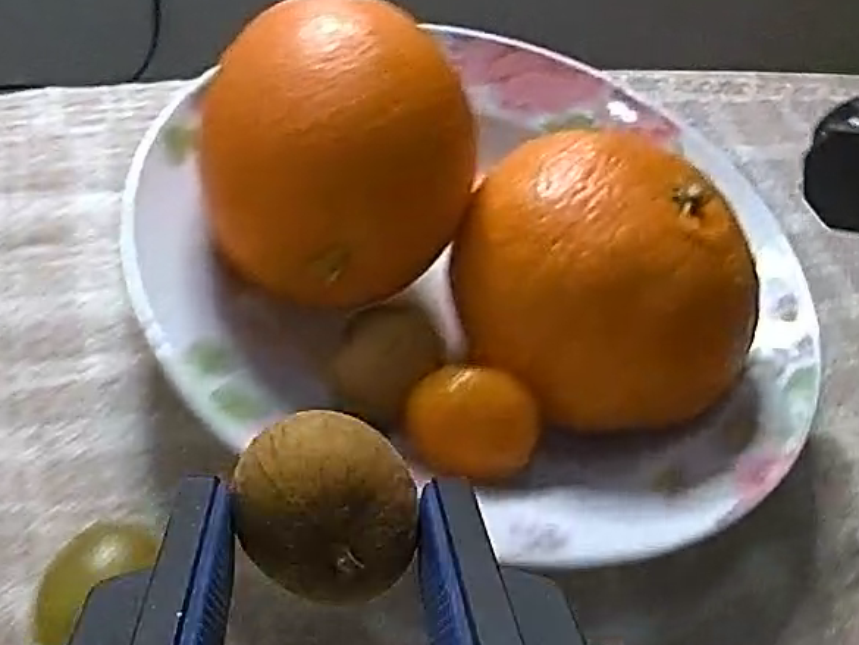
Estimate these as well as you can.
Input: How wide does the small brown fruit at column 323, row 484 measure? In centimeters, please.
Output: 2.4 centimetres
Input: Given the green fruit at column 87, row 556 and the small brown fruit at column 323, row 484, return the one farther from the camera.
(A) the green fruit
(B) the small brown fruit
Output: A
Input: Give an estimate of the distance between the green fruit at column 87, row 556 and the plate at column 241, row 350.
(A) 3.6 centimetres
(B) 2.1 centimetres
(C) 6.0 centimetres
Output: C
